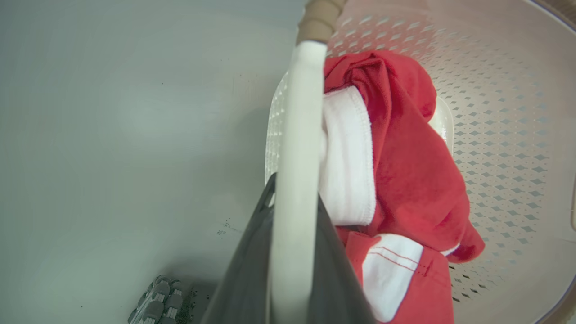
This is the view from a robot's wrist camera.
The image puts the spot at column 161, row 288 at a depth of 358 mm.
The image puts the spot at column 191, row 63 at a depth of 317 mm.
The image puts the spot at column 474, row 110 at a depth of 234 mm.
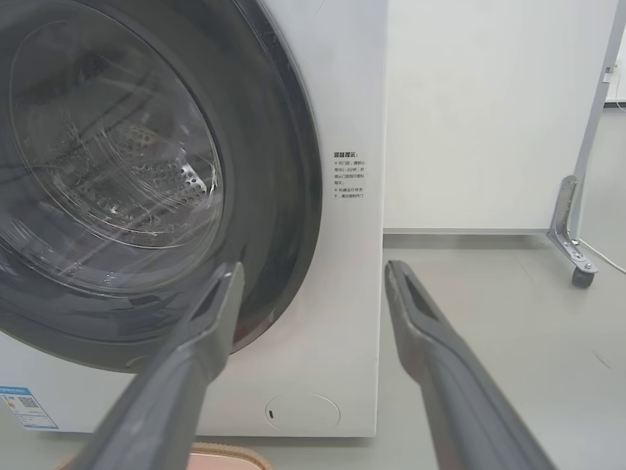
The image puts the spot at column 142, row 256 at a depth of 457 mm.
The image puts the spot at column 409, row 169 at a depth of 979 mm.
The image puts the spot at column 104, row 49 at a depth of 347 mm.
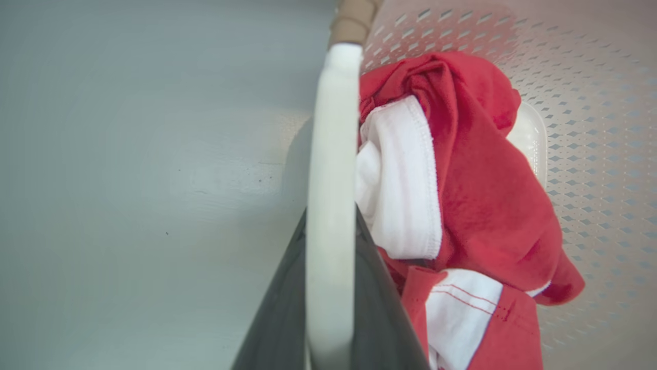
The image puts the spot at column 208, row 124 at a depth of 198 mm.
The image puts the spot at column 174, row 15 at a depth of 177 mm.
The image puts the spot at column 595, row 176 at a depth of 207 mm.
